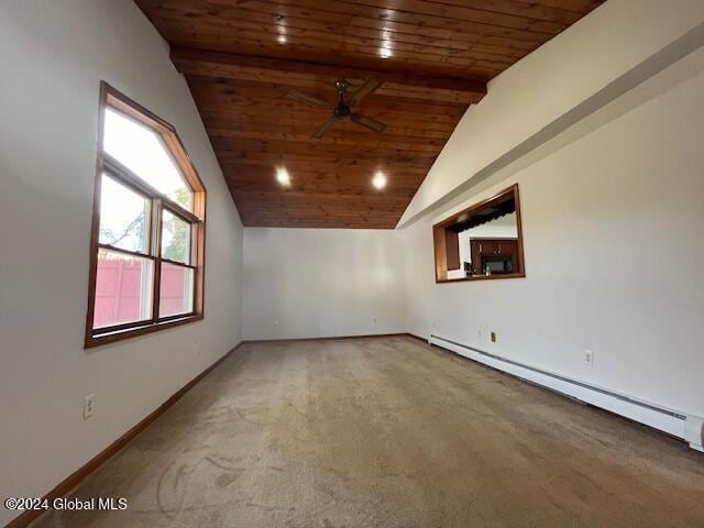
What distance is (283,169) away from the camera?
183 inches

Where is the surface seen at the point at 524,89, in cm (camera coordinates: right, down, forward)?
(163, -165, 292)

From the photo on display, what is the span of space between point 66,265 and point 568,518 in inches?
101

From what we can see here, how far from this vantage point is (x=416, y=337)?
6141mm

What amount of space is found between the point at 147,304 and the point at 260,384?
4.49 ft

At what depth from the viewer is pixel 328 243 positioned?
6.46 metres

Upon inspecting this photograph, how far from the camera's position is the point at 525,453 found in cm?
178

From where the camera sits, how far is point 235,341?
5441 mm

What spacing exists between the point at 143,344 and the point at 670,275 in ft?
11.9

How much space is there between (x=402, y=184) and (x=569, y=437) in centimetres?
414

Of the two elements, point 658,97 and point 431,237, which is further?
point 431,237

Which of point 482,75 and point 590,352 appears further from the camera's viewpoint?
point 482,75

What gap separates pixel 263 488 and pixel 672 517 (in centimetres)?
177

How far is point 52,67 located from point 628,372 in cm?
393

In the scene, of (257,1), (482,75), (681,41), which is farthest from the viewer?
(482,75)

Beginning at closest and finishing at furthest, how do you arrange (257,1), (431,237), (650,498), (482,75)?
1. (650,498)
2. (257,1)
3. (482,75)
4. (431,237)

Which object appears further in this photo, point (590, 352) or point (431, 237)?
point (431, 237)

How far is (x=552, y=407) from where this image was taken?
97.5 inches

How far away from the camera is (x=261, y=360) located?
4.42 metres

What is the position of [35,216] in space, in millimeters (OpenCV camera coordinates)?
(-1397, -211, 1360)

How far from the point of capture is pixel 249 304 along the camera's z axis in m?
6.09

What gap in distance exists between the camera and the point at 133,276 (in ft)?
7.73

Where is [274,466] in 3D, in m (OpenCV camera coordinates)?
(-0.42, 1.11, 1.68)
